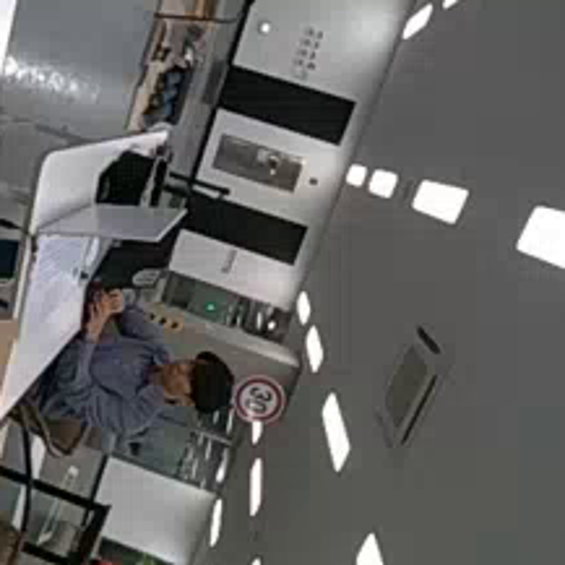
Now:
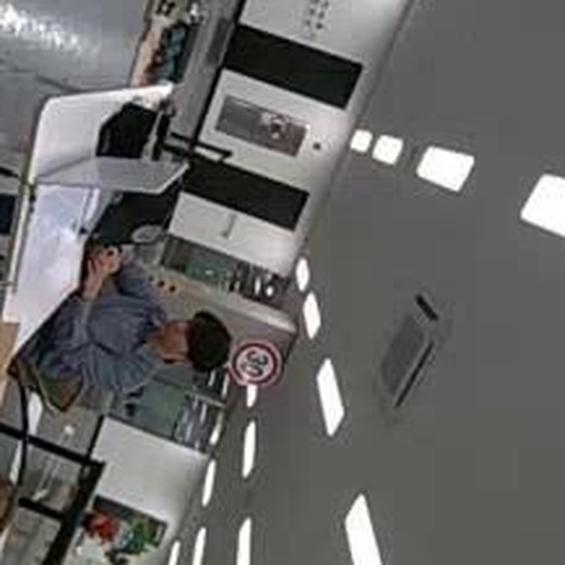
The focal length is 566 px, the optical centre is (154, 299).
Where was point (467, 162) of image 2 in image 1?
[461, 195]
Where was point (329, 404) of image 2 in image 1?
[335, 439]
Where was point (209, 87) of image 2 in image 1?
[206, 125]
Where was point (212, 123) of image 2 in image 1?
[209, 162]
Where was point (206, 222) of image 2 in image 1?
[207, 259]
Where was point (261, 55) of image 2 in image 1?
[255, 95]
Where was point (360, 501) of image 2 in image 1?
[371, 540]
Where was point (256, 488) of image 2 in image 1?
[264, 526]
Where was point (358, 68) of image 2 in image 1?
[350, 105]
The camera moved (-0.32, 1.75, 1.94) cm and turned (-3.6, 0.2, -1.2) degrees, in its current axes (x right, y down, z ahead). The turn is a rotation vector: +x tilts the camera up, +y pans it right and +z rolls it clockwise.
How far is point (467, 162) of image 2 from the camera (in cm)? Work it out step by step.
In image 1: (461, 195)
Lens distortion: small
Without the rotation = (461, 195) rotated by (3.6, -0.2, 1.2) degrees = (465, 165)
Parallax in y = 165 − 162 = 3 px, too small to triangulate
Estimated depth ≈ 436.4 cm
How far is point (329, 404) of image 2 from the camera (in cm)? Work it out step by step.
In image 1: (335, 439)
Lens distortion: small
Without the rotation = (335, 439) rotated by (3.6, -0.2, 1.2) degrees = (328, 405)
Parallax in x = 328 − 329 = -1 px, too small to triangulate
Estimated depth ≈ 548.8 cm
